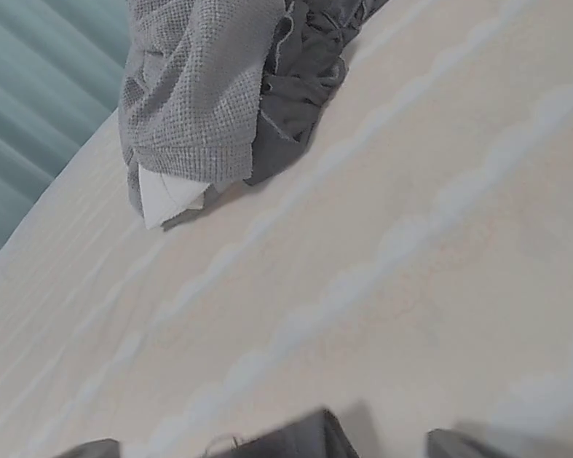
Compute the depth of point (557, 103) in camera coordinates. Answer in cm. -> It's about 13.1 cm away.
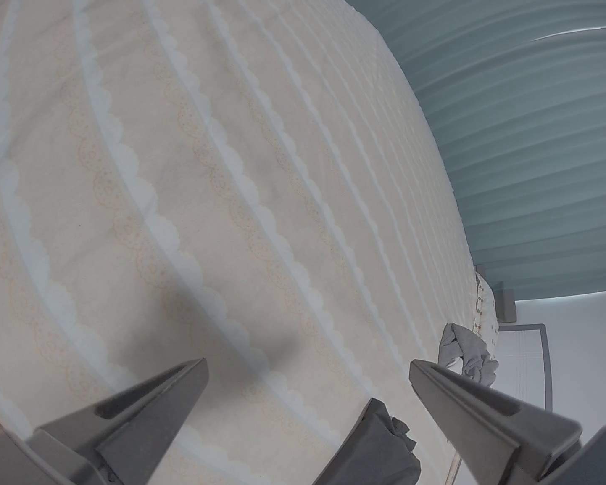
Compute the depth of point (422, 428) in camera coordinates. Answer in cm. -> It's about 34.4 cm away.
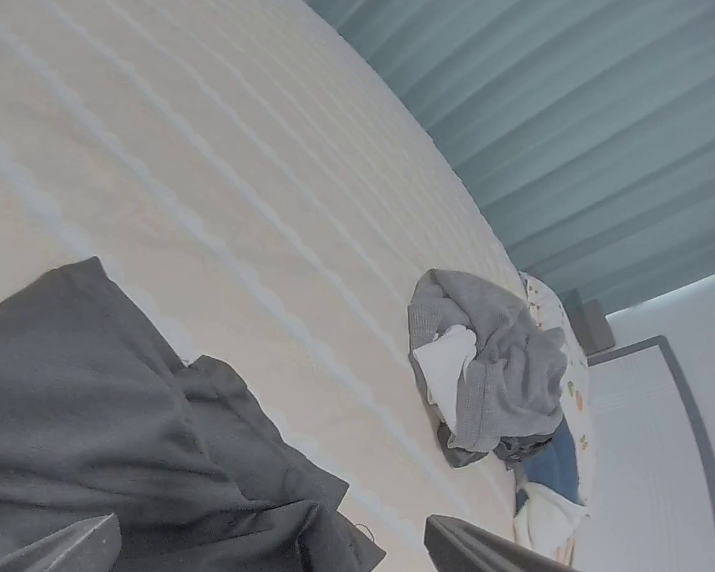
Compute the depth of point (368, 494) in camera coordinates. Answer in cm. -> It's about 23.3 cm away.
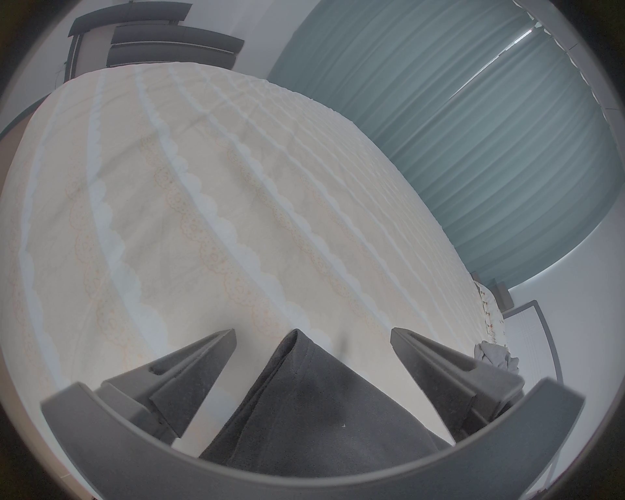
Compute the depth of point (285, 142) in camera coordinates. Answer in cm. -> It's about 24.7 cm away.
